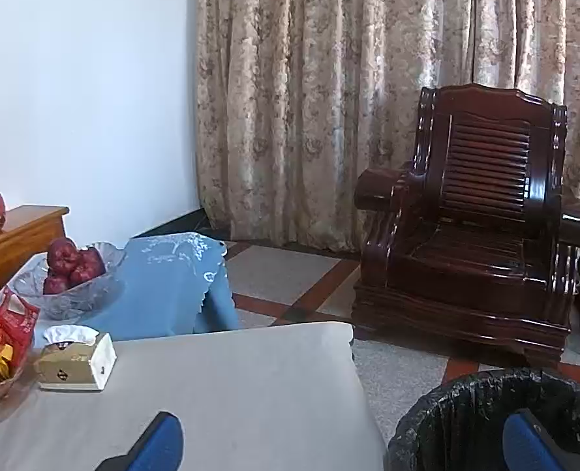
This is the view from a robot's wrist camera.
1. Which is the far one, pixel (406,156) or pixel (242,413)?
Pixel (406,156)
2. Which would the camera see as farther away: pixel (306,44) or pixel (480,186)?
Pixel (306,44)
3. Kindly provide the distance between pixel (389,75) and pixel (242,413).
1.87 m
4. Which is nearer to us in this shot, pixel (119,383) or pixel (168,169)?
Pixel (119,383)
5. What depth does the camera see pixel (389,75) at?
1.92 m
